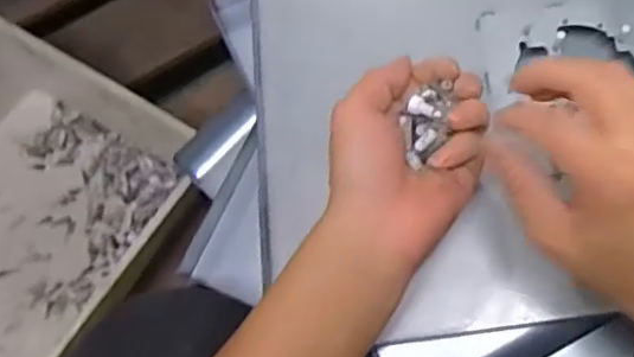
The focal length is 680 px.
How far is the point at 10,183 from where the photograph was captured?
2.607 feet

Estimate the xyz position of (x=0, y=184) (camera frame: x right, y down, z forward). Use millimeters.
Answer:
(-324, 3, 794)

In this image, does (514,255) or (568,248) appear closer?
(568,248)

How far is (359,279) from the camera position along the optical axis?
364 mm

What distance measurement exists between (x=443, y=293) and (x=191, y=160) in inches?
9.31

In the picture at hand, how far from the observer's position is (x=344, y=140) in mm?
377

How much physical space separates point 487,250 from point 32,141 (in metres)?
0.570

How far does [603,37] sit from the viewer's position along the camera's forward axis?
0.476 m

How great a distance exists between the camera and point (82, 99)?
82.5 cm

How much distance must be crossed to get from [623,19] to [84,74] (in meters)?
0.568

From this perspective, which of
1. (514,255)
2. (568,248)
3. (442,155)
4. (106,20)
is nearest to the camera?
(568,248)

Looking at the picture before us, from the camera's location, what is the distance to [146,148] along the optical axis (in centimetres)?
78.2

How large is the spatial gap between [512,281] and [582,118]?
170 mm

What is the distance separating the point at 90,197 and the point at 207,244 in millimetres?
301

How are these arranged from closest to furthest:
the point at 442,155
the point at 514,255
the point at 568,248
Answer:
the point at 568,248
the point at 442,155
the point at 514,255

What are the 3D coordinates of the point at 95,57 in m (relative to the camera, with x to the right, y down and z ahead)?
(-0.253, -0.145, 0.853)

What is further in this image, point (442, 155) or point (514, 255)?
point (514, 255)

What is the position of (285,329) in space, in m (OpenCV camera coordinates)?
(-0.014, 0.076, 0.364)

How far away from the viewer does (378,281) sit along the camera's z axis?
0.366 meters

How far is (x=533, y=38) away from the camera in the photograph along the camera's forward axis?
48.1 cm

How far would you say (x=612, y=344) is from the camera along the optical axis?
0.475 metres

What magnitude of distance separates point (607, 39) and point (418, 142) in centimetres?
19.1
